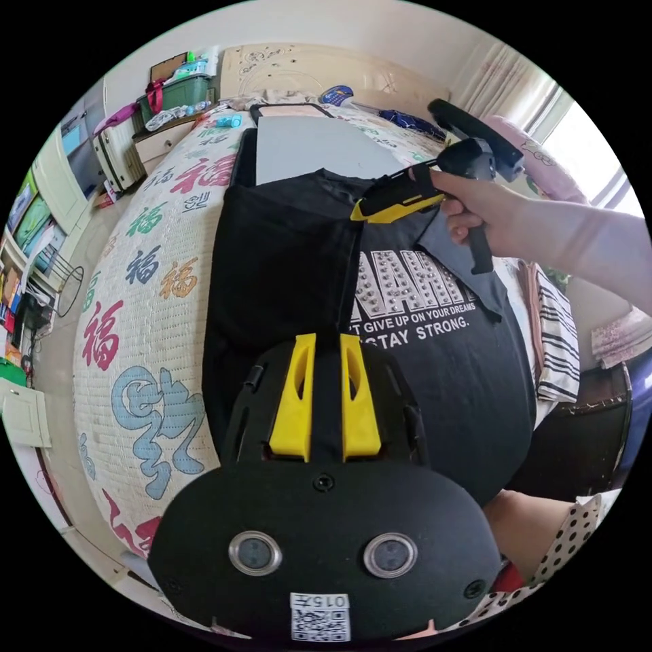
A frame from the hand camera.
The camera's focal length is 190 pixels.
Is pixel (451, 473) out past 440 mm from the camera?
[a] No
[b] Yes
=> a
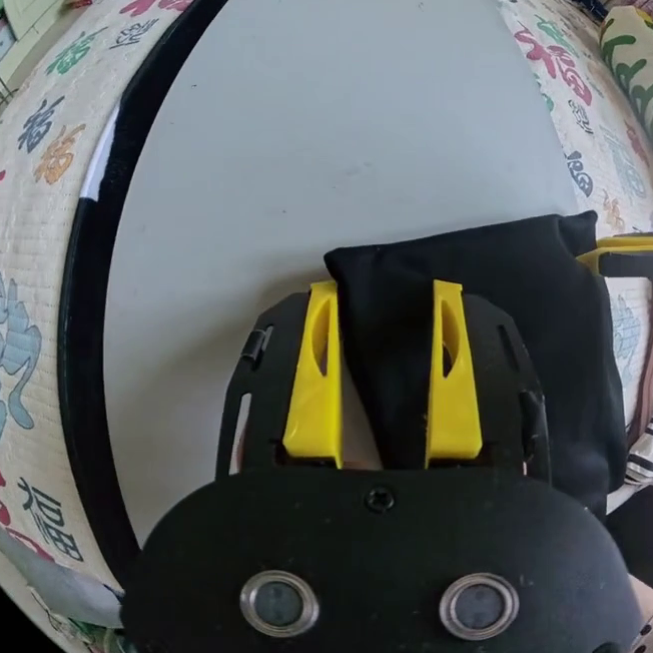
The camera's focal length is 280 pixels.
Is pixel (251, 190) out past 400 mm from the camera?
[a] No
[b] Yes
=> a
